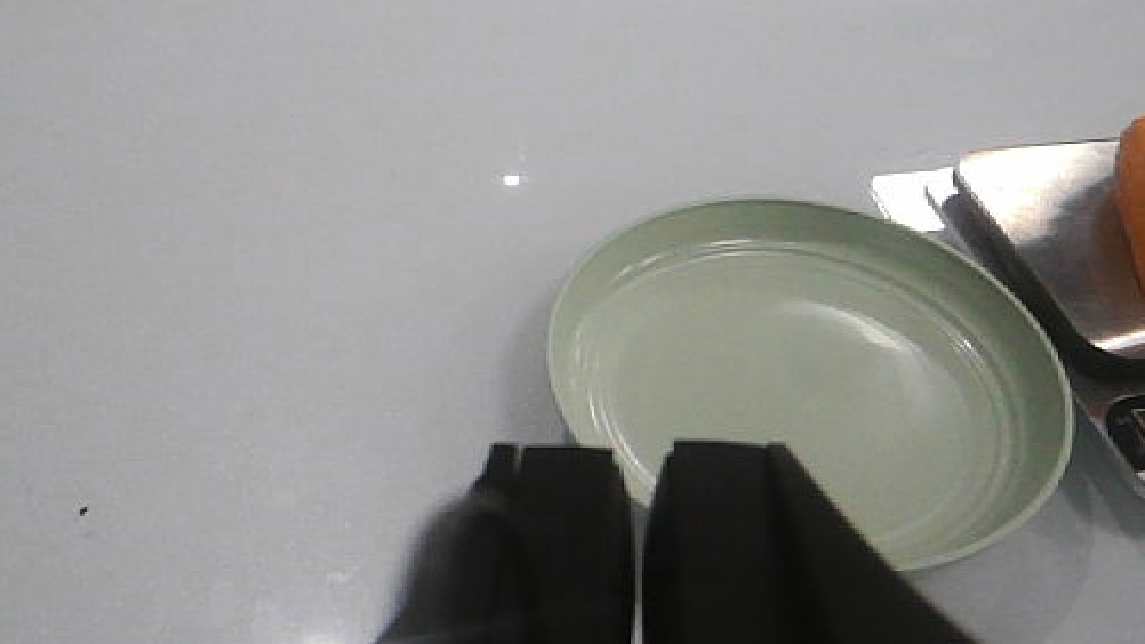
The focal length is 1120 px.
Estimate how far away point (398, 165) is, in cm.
54.5
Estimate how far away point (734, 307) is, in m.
0.473
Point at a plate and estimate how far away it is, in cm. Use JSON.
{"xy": [817, 327], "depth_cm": 46.8}
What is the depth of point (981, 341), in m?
0.457
